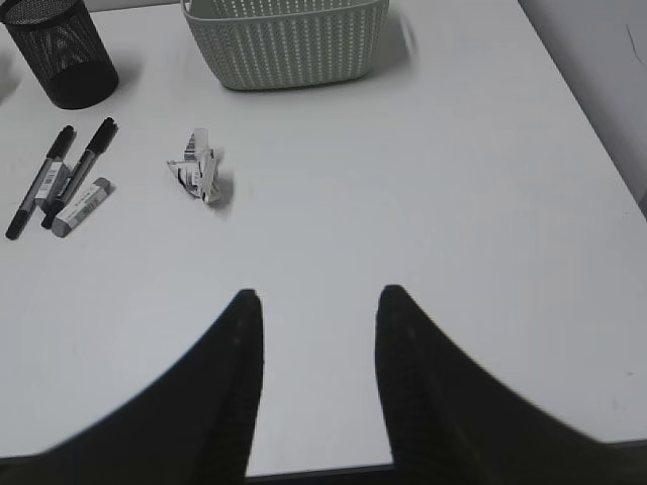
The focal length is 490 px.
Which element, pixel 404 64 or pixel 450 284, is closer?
pixel 450 284

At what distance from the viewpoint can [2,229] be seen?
42.5 cm

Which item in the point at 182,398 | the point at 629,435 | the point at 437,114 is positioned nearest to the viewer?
the point at 182,398

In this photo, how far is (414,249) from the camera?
0.38 m

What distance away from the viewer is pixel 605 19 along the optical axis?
466mm

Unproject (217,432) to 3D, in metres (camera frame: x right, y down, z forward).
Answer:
(-0.016, 0.031, 0.073)

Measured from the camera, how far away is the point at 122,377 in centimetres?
33.8

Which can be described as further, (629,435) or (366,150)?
(366,150)

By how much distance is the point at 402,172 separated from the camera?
17.03 inches

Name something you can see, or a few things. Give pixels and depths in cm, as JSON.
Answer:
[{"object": "waste paper", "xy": [199, 167], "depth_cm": 42.3}]

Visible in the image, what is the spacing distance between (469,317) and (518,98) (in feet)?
0.80

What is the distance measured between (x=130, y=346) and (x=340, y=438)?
0.16 meters

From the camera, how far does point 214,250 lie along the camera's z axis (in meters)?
0.40

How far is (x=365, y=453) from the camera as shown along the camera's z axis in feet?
0.98

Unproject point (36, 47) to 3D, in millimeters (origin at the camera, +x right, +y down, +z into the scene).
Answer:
(-271, -165, 469)

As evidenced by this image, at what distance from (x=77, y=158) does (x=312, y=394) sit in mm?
322

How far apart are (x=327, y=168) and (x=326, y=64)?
0.380 ft

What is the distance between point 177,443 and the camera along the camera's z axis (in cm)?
6.3
